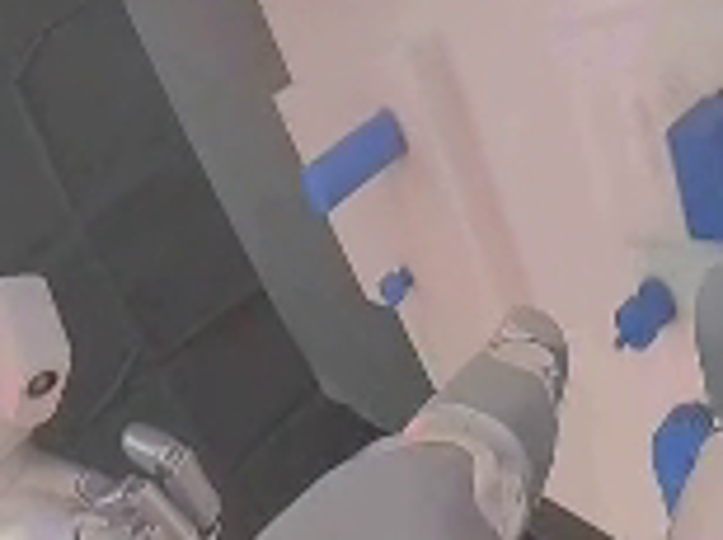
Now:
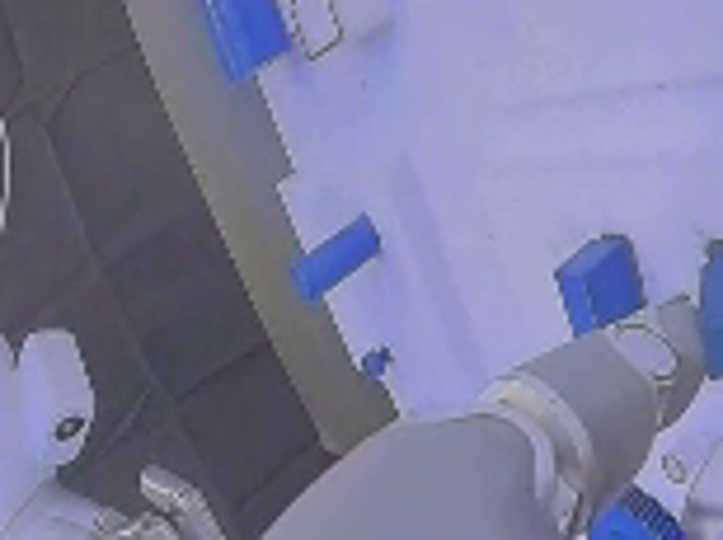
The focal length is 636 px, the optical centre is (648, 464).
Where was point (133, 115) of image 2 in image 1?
[109, 64]
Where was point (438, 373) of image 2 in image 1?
[472, 292]
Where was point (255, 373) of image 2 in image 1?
[247, 324]
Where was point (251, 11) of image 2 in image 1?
out of view
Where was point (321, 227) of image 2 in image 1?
[328, 133]
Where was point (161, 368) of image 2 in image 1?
[149, 326]
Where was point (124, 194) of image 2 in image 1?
[102, 148]
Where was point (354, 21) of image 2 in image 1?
out of view
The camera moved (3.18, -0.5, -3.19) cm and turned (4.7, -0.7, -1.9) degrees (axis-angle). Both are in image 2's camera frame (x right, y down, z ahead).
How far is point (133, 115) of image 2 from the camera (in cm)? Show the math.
Same point in image 1: (109, 64)
Lens distortion: too large to triangulate
Depth ≈ 79.4 cm
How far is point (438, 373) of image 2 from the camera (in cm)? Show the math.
Same point in image 1: (472, 292)
Lens distortion: too large to triangulate
Depth ≈ 29.8 cm
